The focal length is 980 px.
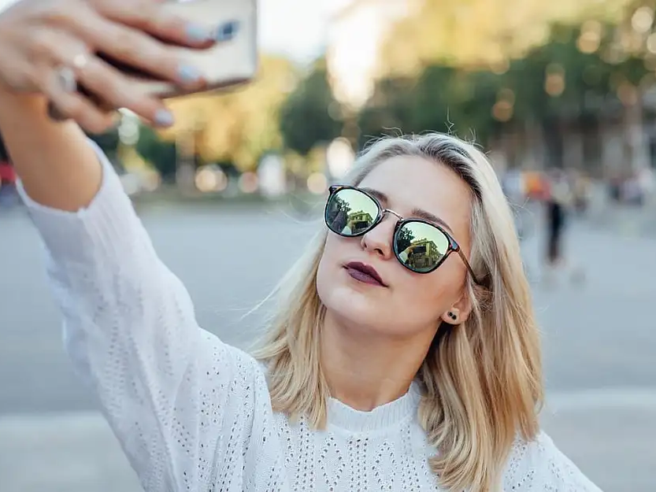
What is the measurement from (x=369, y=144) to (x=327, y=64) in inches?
2901

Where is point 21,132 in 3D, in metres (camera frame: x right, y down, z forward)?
(-0.39, -0.14, 1.24)

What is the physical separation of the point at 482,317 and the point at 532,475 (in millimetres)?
372

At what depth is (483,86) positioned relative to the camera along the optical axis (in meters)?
49.1

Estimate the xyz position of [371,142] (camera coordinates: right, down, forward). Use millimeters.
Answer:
(117, -280, 2648)

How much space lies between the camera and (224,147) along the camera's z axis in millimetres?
64997

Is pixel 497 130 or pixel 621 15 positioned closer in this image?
pixel 621 15

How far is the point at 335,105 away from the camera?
233 feet

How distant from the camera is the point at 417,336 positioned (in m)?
2.13

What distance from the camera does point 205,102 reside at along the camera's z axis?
204ft

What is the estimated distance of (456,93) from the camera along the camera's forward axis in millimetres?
51633

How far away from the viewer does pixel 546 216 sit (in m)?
15.8

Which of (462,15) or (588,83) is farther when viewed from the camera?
(462,15)

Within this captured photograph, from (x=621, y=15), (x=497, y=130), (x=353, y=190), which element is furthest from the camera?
(x=497, y=130)

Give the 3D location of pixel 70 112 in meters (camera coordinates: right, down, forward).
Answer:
(-0.27, -0.14, 1.01)

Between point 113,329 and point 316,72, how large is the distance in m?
72.1

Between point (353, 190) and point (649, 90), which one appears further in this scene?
point (649, 90)

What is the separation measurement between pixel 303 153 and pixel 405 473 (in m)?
70.9

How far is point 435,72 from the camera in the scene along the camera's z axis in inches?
2095

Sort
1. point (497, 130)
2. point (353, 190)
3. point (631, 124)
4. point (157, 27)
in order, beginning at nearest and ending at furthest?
point (157, 27) → point (353, 190) → point (631, 124) → point (497, 130)

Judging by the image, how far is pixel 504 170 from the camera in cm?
5836

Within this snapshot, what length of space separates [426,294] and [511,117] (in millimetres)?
52325

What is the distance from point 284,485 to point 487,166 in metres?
0.85
